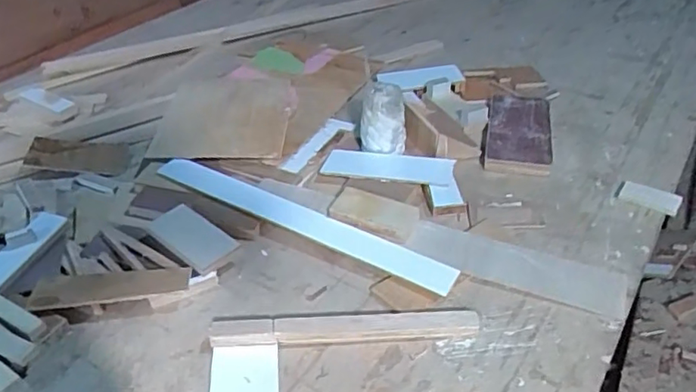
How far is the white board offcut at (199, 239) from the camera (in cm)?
70.7
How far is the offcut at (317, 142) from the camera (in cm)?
88.7
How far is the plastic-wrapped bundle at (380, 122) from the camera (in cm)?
85.6
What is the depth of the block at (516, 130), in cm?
88.6
